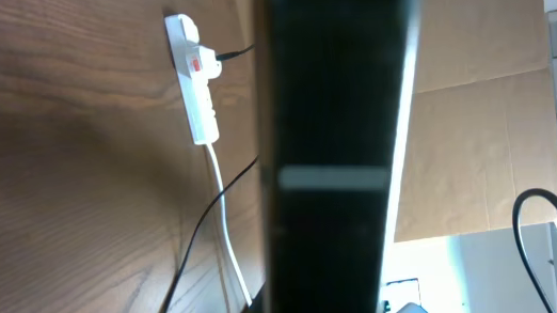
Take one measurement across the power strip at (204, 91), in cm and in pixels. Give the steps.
Real span ≈ 20.4 cm
Edges: (186, 15), (216, 140)
Span in pixels = √((216 - 186)² + (140 - 15)²) = 129 px
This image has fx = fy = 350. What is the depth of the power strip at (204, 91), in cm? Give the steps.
Depth = focal length · real span / span in pixels = 350 · 20.4 / 129 = 55.3 cm
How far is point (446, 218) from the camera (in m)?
0.95
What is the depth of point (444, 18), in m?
0.88
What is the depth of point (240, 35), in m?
0.94
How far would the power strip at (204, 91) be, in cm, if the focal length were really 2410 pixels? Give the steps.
Depth = focal length · real span / span in pixels = 2410 · 20.4 / 129 = 381.1 cm
